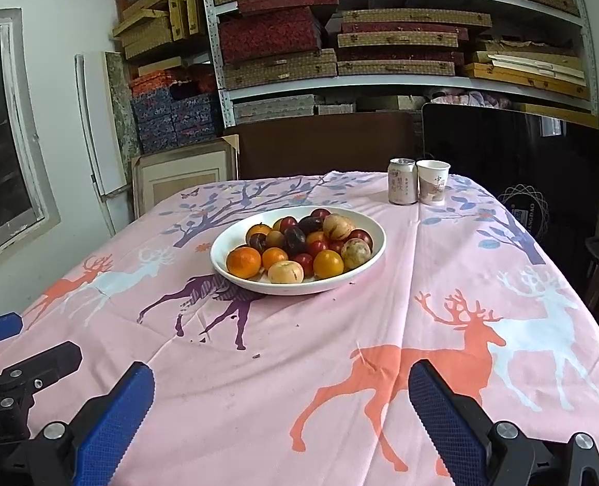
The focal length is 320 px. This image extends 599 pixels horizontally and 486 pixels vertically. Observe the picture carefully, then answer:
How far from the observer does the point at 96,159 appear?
4.642ft

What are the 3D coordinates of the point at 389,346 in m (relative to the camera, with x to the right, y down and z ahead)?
(0.090, 0.100, 0.294)

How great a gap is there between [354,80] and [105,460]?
1.498 meters

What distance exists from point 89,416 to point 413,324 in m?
0.314

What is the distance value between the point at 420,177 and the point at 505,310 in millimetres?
376

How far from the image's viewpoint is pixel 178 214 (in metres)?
0.756

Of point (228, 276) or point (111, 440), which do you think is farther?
point (228, 276)

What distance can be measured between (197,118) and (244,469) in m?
1.711

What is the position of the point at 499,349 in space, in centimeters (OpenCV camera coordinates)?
(20.3, 10.0, 26.1)

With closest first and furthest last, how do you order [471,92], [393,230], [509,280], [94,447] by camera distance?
[94,447], [509,280], [393,230], [471,92]

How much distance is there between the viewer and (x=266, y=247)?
44.6 cm

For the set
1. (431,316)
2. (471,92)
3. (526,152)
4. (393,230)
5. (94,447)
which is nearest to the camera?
(94,447)

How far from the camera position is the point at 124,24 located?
1302mm

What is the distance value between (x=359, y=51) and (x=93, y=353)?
1.468 m

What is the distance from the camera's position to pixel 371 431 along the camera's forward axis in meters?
0.207

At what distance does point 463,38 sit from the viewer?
1104 mm

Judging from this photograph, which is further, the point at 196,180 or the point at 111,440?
the point at 196,180

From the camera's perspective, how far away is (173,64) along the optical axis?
60.49 inches

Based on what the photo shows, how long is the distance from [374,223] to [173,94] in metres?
1.592

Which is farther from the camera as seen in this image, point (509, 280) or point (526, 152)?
point (526, 152)

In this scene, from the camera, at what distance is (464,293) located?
35.4 cm

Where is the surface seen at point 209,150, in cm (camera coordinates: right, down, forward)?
(-44.5, -47.2, 151.1)

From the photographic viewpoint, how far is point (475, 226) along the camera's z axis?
49.1cm
